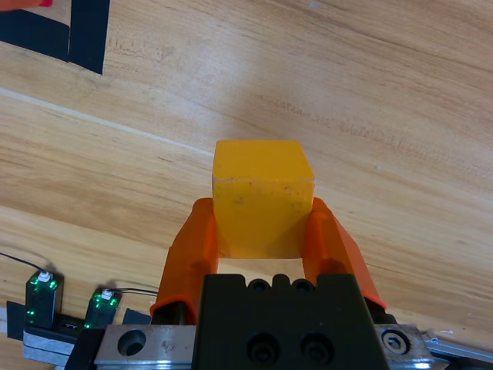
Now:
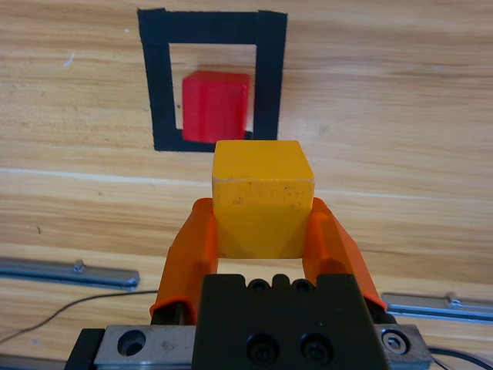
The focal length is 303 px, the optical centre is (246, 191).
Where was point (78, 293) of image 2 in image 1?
out of view
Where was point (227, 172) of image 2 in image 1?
moved
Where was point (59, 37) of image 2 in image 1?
out of view
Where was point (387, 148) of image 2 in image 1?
[246, 99]
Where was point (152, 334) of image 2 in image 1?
on the gripper
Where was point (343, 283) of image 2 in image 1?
on the gripper
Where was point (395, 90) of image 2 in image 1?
[261, 19]
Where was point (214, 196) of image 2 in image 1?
moved
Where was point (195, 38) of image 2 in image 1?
out of view
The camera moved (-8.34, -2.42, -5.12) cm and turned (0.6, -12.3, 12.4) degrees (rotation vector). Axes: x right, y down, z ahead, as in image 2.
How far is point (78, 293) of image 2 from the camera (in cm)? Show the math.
In image 1: out of view, so can't triangulate
Estimated depth ≈ 35.4 cm
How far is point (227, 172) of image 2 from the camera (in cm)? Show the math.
In image 1: it moved, so can't triangulate
Estimated depth ≈ 12.4 cm
